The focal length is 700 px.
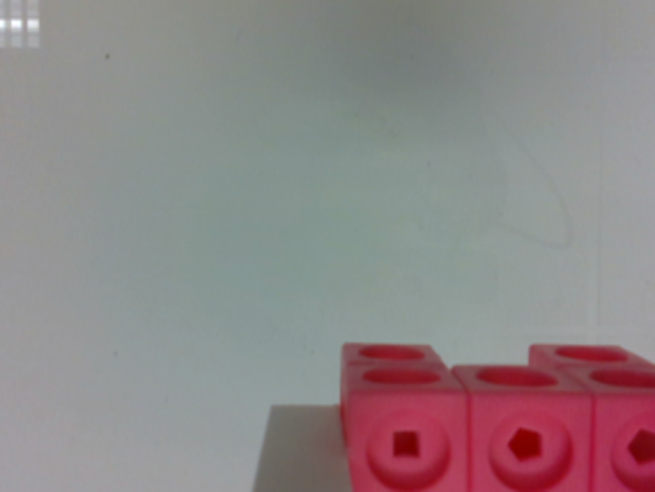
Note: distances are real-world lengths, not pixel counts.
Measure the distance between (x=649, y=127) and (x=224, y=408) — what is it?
0.621 ft

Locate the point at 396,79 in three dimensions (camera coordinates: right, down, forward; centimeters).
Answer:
(2.5, -6.1, 25.9)

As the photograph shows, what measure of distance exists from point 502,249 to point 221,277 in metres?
0.105

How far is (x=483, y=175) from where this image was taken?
10.33 inches

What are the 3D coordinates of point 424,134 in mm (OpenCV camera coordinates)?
(36, -41, 261)

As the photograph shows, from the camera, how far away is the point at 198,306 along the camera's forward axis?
0.263 meters

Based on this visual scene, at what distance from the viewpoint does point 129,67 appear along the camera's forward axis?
0.842 feet

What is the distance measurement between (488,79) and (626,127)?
0.054 meters

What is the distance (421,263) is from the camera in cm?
26.4

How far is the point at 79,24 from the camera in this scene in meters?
0.255

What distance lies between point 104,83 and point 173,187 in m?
0.044

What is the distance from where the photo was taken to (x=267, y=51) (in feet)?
0.844

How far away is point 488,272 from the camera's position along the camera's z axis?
10.43 inches

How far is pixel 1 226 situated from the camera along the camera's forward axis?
10.20 inches

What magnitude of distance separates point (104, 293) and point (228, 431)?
6.9 cm

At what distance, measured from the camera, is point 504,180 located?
26.3 centimetres

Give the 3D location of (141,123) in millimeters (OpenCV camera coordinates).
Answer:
(-68, -45, 258)

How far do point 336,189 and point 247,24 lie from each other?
68 millimetres
